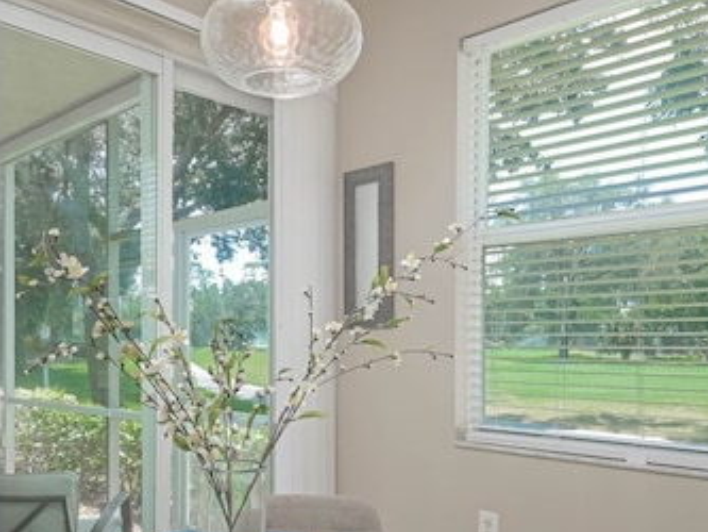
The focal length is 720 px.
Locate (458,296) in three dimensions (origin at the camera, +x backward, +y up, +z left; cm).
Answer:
(-286, -13, -40)

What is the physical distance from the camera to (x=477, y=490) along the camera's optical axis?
269 cm

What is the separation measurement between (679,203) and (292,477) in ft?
5.93

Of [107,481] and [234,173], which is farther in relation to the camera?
[234,173]

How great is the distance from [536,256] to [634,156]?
1.52 ft

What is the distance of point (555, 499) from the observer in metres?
2.49

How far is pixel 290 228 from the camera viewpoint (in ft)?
10.3

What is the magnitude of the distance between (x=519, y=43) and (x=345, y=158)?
875 mm

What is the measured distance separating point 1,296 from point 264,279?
1196mm

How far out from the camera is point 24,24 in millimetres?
2477

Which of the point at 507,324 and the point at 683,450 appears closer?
the point at 683,450

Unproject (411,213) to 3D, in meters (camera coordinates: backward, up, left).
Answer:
(-3.01, 0.21, -0.23)

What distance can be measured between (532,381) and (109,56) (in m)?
2.01

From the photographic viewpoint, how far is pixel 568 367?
2.60m

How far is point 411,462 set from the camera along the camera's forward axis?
2.90m

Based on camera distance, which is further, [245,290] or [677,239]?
[245,290]

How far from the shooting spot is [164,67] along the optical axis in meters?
2.93

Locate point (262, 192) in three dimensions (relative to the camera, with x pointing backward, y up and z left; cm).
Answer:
(-330, 33, 43)

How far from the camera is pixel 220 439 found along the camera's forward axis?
1.25 metres

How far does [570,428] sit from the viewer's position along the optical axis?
258 cm

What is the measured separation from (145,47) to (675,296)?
2.13 metres
